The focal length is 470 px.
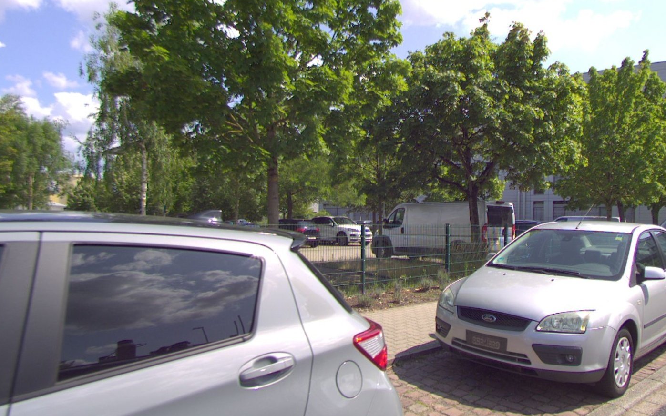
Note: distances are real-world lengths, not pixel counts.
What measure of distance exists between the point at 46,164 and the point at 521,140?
34469 mm

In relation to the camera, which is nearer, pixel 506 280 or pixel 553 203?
pixel 506 280

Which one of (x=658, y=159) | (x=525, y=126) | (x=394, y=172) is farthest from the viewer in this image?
(x=658, y=159)

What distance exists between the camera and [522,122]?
1111 cm

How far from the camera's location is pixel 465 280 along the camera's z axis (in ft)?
16.2

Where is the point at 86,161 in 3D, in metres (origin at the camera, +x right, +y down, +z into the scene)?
(-11.45, -2.05, 23.15)

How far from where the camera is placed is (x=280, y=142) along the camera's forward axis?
23.5 feet

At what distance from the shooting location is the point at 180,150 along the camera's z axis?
26.3 feet

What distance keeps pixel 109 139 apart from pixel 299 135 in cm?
1854

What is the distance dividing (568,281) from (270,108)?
4.45 m

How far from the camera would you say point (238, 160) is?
717 cm

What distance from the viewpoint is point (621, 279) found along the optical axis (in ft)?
13.7

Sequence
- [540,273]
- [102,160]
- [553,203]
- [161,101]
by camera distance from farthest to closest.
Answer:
[553,203] > [102,160] > [161,101] > [540,273]

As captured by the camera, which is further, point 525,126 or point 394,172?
point 394,172

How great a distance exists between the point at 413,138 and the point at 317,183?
1417cm

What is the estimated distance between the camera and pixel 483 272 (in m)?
4.89

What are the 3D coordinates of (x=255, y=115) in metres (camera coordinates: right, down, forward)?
(-1.12, -1.30, 7.08)

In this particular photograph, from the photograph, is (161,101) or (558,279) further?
(161,101)

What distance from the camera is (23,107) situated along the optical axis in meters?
37.6

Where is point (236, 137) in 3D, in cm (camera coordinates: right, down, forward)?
(-166, -117, 841)

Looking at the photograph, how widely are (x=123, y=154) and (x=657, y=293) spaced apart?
2366 cm

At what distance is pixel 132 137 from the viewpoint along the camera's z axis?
23.2 metres

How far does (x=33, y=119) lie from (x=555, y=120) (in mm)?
34349
